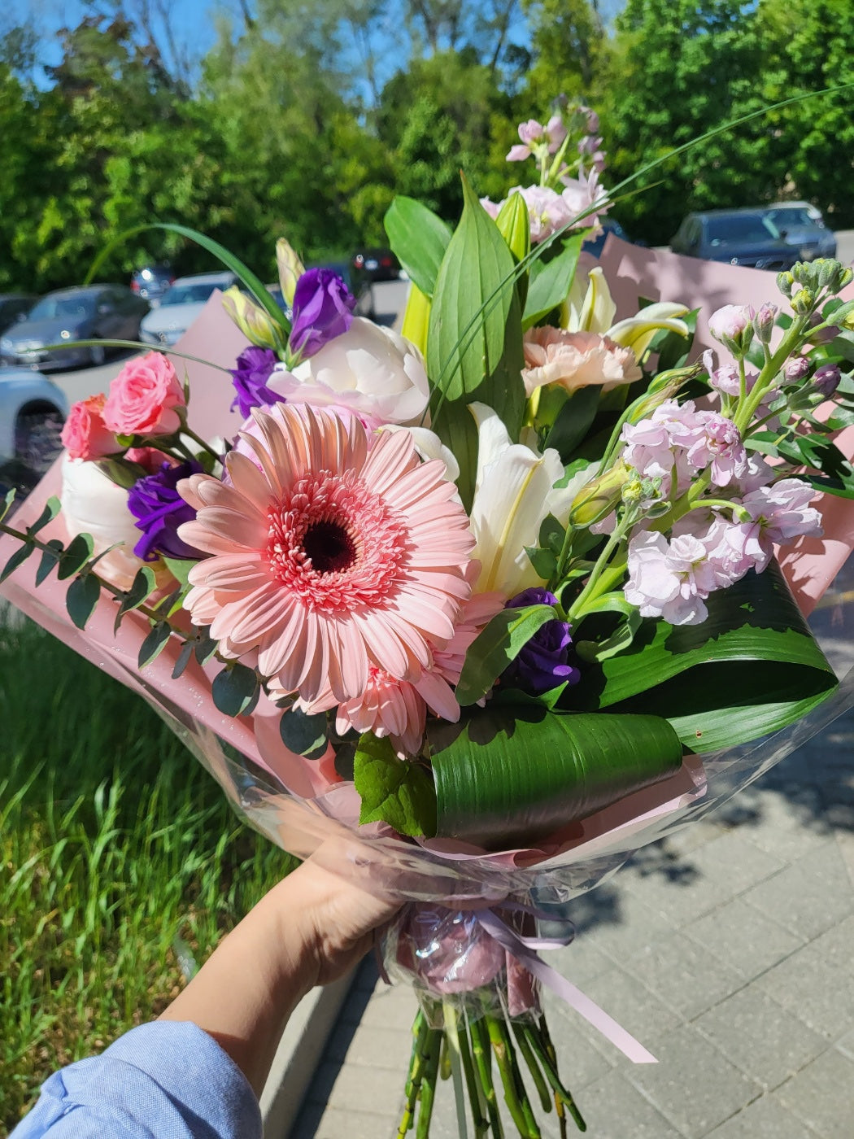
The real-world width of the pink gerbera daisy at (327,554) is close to 4.1 in.
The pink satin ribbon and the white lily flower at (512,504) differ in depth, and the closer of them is the white lily flower.
